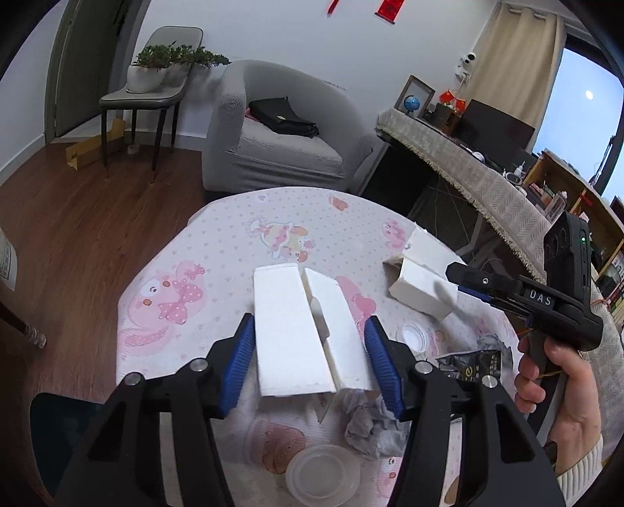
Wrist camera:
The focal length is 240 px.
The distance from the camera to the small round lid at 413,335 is 196 mm.
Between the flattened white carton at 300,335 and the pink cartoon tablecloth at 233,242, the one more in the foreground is the flattened white carton.
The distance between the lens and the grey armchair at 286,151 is 890 mm.
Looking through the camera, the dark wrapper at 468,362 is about 145 mm away.
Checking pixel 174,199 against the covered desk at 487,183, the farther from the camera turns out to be pixel 174,199.
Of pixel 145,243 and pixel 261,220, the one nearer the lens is pixel 261,220.
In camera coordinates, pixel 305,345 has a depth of 96 mm.
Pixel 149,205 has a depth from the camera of 866 mm.
